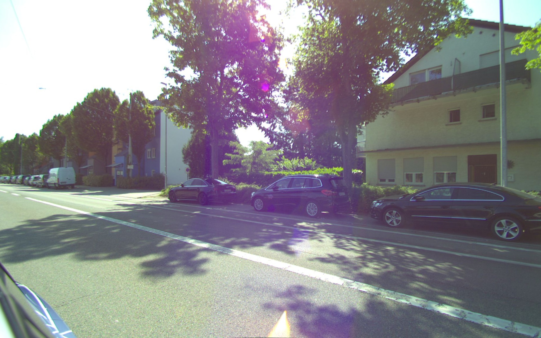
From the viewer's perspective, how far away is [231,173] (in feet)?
85.7

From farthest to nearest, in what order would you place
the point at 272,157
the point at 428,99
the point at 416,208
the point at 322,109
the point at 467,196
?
the point at 272,157, the point at 428,99, the point at 322,109, the point at 416,208, the point at 467,196

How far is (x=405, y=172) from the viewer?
18.5m

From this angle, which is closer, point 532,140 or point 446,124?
point 532,140

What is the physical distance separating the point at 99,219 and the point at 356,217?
29.6 feet

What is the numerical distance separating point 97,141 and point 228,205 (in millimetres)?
30143

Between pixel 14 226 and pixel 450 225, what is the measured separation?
1232cm

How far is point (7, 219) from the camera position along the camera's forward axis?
370 inches

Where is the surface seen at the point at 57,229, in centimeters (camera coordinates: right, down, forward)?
(-566, 161, 762)

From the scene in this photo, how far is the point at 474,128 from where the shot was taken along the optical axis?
15624mm

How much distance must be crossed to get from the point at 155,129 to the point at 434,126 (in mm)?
30247

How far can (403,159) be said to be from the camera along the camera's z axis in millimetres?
18558

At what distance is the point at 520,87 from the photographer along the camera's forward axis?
46.3 feet

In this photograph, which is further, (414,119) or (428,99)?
(414,119)

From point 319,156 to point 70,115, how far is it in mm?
40509

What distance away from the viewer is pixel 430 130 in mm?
17351

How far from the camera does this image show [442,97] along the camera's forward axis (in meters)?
15.8

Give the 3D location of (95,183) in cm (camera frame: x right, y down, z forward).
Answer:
(-2290, 205, 3759)

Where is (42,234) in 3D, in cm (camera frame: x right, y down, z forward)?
(-547, 158, 687)

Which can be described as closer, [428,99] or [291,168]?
[428,99]

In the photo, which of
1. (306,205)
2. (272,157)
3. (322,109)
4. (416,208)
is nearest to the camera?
(416,208)

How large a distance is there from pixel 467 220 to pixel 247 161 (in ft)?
52.3

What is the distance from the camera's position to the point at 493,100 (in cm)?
1503
